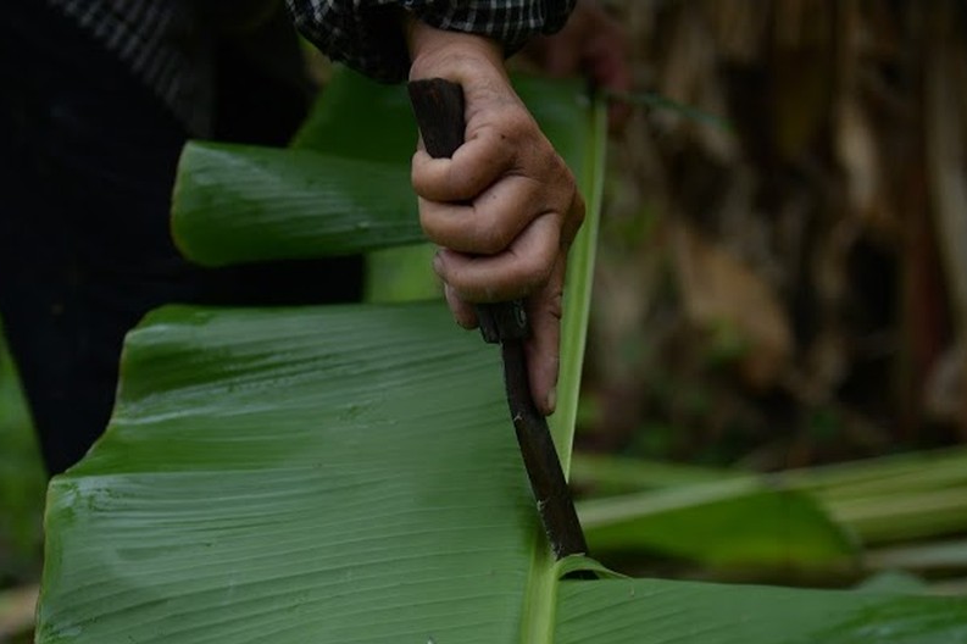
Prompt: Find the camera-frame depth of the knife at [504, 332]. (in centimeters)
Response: Around 97.7 centimeters

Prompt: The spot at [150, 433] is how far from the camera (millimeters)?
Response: Around 1088 millimeters

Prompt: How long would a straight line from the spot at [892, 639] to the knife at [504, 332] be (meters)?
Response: Around 0.242 meters

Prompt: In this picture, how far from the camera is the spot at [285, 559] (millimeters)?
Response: Around 1000 millimeters

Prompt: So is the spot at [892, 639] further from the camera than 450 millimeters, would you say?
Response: Yes

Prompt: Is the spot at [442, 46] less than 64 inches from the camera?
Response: Yes

